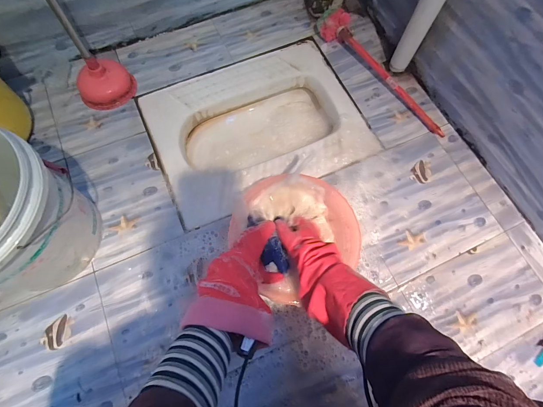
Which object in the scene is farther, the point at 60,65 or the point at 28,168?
the point at 60,65

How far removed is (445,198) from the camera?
70.4 centimetres

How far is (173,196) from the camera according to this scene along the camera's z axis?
67.8cm

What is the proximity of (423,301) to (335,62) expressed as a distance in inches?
26.70

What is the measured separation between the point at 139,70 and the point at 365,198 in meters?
0.712

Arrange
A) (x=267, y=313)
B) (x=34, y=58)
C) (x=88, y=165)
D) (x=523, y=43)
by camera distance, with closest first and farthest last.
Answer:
(x=267, y=313), (x=523, y=43), (x=88, y=165), (x=34, y=58)

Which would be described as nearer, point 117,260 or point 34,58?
point 117,260

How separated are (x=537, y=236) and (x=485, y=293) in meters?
0.197

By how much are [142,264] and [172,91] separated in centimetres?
47.2

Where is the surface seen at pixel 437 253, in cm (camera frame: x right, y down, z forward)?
(38.2, 11.6, 65.9)

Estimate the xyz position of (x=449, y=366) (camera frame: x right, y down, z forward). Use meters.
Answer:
(0.161, 0.147, 0.260)

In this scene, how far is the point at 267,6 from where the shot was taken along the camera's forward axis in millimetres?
876

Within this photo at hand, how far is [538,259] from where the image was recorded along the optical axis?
0.661 m

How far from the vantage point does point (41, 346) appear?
1.837 feet

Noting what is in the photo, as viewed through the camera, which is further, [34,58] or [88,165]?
[34,58]

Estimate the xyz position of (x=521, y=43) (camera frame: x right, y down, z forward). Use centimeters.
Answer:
(49.3, -31.6, 55.7)

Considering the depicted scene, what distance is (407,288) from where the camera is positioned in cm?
63.2

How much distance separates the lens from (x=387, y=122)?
76.5cm

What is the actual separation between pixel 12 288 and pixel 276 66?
0.824m

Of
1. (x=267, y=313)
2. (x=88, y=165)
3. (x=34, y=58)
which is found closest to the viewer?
(x=267, y=313)

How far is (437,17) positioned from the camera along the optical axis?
686mm

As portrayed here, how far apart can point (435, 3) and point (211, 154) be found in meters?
0.646

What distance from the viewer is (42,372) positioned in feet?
1.789
